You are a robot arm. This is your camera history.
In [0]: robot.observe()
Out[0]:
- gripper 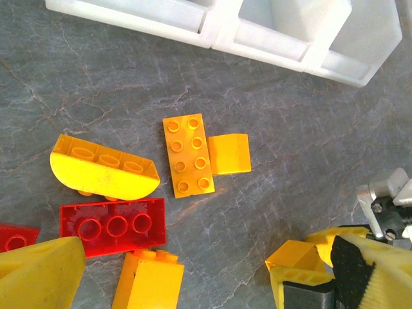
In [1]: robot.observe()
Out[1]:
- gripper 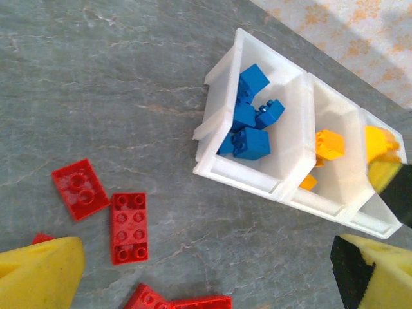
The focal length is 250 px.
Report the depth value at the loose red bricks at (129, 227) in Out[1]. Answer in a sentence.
The camera depth at the loose red bricks at (129, 227) in Out[1] is 9.2in.
